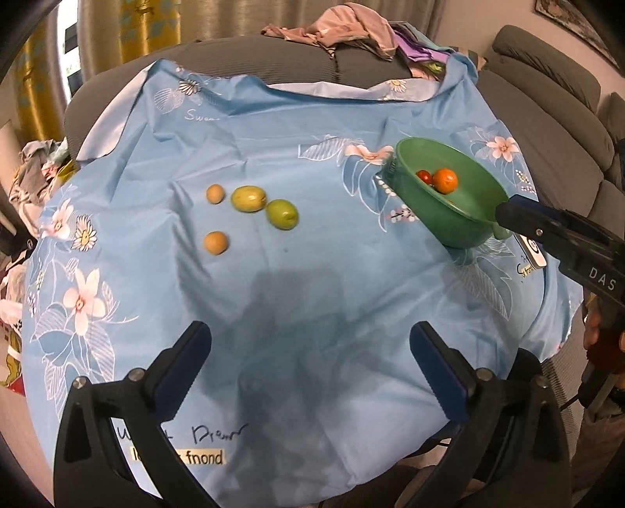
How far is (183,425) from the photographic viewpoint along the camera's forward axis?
14.4 cm

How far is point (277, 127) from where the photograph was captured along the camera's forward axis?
44.2 cm

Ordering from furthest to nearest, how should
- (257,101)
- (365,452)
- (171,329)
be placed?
(257,101) → (171,329) → (365,452)

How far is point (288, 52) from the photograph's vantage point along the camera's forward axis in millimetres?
455

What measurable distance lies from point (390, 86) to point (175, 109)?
56.7cm

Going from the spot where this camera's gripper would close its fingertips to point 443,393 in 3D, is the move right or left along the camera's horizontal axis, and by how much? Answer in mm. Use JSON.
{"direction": "right", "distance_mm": 49}

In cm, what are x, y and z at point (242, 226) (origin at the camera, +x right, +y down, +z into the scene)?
(-8.6, -3.6, 28.4)

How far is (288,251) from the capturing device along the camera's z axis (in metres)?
0.269

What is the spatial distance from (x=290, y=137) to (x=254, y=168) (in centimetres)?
14.3

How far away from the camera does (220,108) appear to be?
0.460 meters

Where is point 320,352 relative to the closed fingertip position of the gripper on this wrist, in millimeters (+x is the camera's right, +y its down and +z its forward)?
(7, 48, 64)

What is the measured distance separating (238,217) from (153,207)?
0.113 m

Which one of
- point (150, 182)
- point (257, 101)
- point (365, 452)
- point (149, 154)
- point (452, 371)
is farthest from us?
point (257, 101)

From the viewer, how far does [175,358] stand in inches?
2.85

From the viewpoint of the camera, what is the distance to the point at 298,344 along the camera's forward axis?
0.204 metres

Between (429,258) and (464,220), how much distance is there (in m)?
0.065

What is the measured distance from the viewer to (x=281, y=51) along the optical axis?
0.448 meters

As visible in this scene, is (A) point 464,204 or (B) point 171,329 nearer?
(B) point 171,329

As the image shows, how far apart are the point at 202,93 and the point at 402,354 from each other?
0.609 m

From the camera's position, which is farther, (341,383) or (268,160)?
(268,160)

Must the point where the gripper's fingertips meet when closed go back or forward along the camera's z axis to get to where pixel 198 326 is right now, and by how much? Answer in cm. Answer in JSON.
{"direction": "back", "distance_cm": 3.6}

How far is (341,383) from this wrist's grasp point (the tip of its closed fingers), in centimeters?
8.8

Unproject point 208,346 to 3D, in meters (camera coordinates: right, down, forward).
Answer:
(-0.049, 0.043, 0.100)

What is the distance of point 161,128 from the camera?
378mm

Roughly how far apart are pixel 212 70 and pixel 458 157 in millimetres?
555

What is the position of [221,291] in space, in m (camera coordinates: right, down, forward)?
(-0.093, 0.037, 0.229)

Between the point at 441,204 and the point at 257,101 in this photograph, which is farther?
the point at 257,101
